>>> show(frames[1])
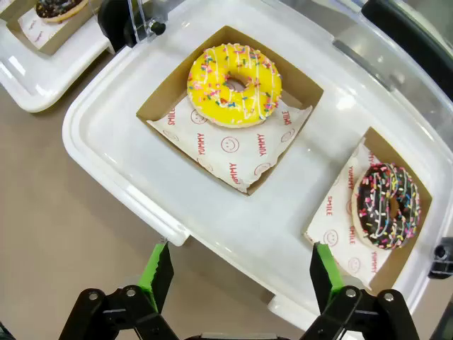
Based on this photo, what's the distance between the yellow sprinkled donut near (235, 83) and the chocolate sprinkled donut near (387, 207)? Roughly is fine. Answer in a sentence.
The real-world distance between the yellow sprinkled donut near (235, 83) and the chocolate sprinkled donut near (387, 207) is approximately 8 inches.
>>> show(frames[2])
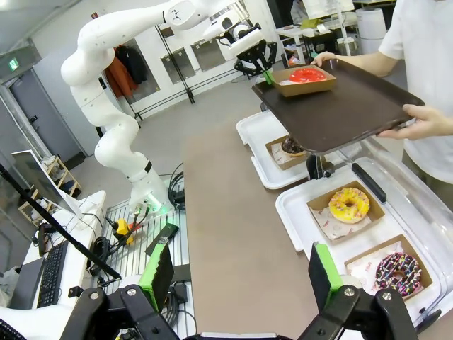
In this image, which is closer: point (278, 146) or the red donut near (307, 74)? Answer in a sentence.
Of point (278, 146) and the red donut near (307, 74), the camera is closer to the red donut near (307, 74).
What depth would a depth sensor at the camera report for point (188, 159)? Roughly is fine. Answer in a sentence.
Measured from the camera, point (188, 159) is 40 inches away.
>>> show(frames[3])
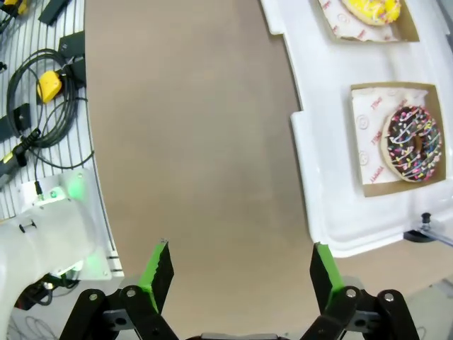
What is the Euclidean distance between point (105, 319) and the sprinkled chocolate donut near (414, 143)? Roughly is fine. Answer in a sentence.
From point (105, 319) to the sprinkled chocolate donut near (414, 143) it is 13 inches.
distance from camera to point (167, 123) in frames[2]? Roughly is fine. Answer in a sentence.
Point (167, 123) in frames[2] is at a depth of 147 inches.
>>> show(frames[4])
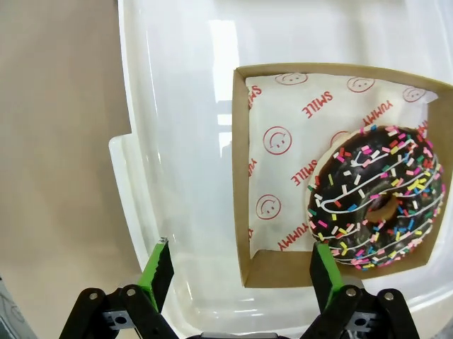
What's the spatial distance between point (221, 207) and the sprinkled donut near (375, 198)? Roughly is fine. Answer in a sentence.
The vector from point (221, 207) to the sprinkled donut near (375, 198) has a length of 4 inches.
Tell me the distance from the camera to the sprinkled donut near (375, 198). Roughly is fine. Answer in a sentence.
Seen from the camera, the sprinkled donut near (375, 198) lies at a depth of 5 inches.
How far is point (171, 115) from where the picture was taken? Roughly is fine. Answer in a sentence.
The range from the camera to point (171, 115) is 6 inches.
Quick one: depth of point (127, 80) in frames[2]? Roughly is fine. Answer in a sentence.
The camera's distance to point (127, 80) in frames[2] comes out to 152 inches.
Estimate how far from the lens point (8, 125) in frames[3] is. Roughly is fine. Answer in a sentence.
The image puts point (8, 125) in frames[3] at a depth of 18 inches.
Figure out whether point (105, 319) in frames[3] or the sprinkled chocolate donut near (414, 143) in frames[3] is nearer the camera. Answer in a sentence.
Of the sprinkled chocolate donut near (414, 143) in frames[3] and point (105, 319) in frames[3], the lower depth value goes to point (105, 319) in frames[3].
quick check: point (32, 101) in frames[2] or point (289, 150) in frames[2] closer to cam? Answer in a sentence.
For point (32, 101) in frames[2] versus point (289, 150) in frames[2], closer to the camera is point (289, 150) in frames[2].
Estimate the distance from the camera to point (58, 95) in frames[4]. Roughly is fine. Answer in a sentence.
Relative to the camera, point (58, 95) in frames[4] sits at a depth of 6 inches.
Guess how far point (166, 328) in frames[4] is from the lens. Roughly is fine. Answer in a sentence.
Looking through the camera, point (166, 328) in frames[4] is about 3 inches away.
